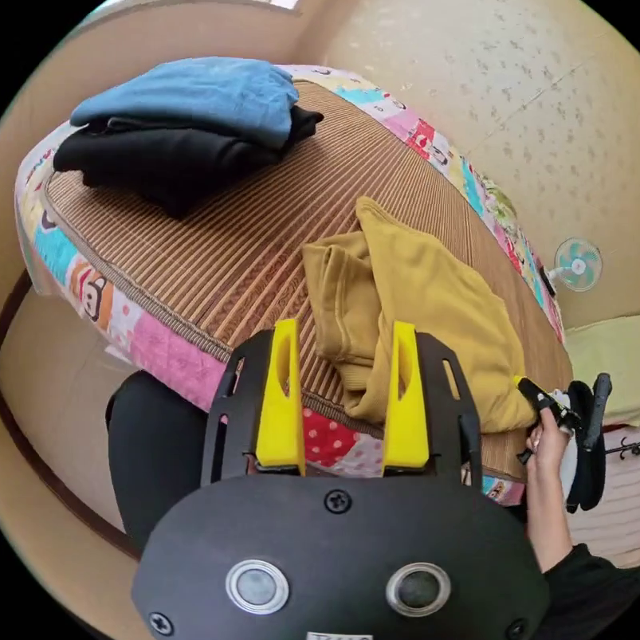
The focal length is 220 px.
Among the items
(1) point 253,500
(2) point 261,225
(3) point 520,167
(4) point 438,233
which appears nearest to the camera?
(1) point 253,500

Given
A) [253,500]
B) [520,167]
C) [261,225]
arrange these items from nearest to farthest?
[253,500], [261,225], [520,167]

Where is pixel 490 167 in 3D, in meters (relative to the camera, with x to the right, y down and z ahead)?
(0.998, -0.949, 0.921)

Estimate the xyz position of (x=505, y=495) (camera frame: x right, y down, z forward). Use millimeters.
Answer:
(358, 355, 260)

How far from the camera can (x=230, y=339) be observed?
180mm

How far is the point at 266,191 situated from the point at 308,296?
0.514ft

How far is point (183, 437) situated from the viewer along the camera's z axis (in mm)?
160

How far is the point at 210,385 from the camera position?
0.558 feet

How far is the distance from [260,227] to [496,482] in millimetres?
543

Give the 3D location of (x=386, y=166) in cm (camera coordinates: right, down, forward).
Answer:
(14.2, -35.4, 43.4)

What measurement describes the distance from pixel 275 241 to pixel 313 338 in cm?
11.4

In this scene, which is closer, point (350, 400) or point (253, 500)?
point (253, 500)

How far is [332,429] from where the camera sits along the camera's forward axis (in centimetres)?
18.8

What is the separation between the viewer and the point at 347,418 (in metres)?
0.19

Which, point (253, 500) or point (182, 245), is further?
point (182, 245)

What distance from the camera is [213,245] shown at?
203mm

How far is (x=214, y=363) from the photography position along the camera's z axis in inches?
6.71

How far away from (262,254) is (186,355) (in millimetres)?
121

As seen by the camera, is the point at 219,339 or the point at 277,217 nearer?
the point at 219,339

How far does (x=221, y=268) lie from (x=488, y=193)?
4.533 ft

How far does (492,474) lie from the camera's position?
25.3 centimetres

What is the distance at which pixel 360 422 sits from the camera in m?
0.20

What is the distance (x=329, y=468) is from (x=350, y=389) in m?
0.09
